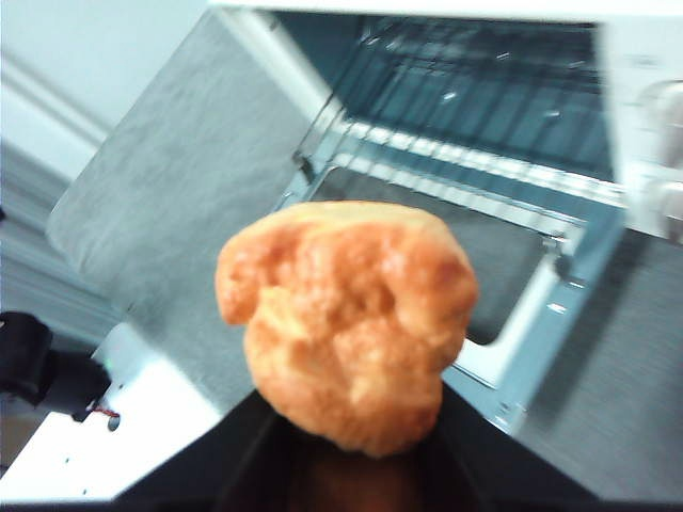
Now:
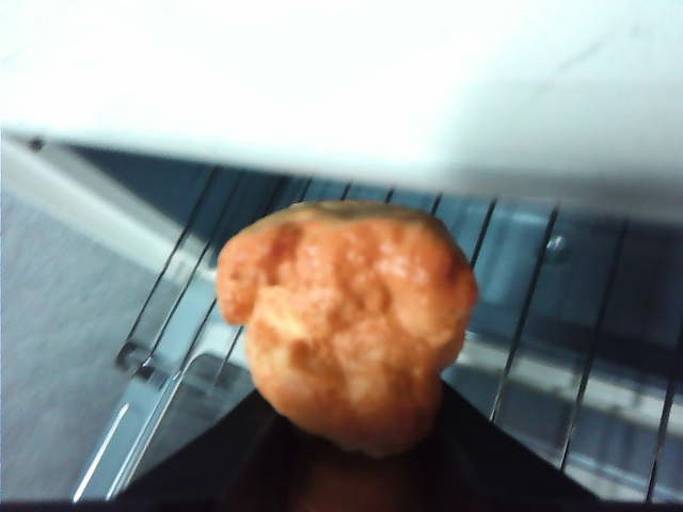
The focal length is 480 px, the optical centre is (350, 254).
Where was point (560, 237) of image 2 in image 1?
[555, 113]
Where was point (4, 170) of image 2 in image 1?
[259, 39]
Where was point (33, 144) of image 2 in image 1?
[279, 26]
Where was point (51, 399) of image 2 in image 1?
[228, 205]
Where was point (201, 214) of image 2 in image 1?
[345, 85]
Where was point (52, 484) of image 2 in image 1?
hidden
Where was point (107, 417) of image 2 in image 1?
[265, 214]
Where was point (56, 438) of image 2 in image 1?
[231, 225]
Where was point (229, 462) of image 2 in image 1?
on the gripper
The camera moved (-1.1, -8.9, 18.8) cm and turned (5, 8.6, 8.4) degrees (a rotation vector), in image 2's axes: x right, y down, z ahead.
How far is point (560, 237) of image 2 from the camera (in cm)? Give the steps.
Same point in image 1: (555, 113)
Lens distortion: small
With the camera's turn undone = (555, 113) rotated by (-5, -8.6, -8.4) degrees = (453, 142)
Shift in x = 453 − 560 = -107 px
Pixels from centre = 453 − 350 = 103 px
Depth = (focal length × move right − pixels from centre × move ahead) / shift = (480 × (-1.1) − 103 × 18.8) / (-107) = (-528 − 1936.4) / (-107) = -2464.4 / (-107) = 23.0 cm
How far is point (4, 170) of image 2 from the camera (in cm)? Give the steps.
Same point in image 1: (259, 39)
Lens distortion: small
With the camera's turn undone = (259, 39) rotated by (-5, -8.6, -8.4) degrees = (158, 100)
Shift in x = 158 − 4 = 154 px
Pixels from centre = 158 − 350 = -192 px
Depth = (focal length × move right − pixels from centre × move ahead) / shift = (480 × (-1.1) − (-192) × 18.8) / 154 = (-528 − (-3609.6)) / 154 = 3081.6 / 154 = 20.0 cm
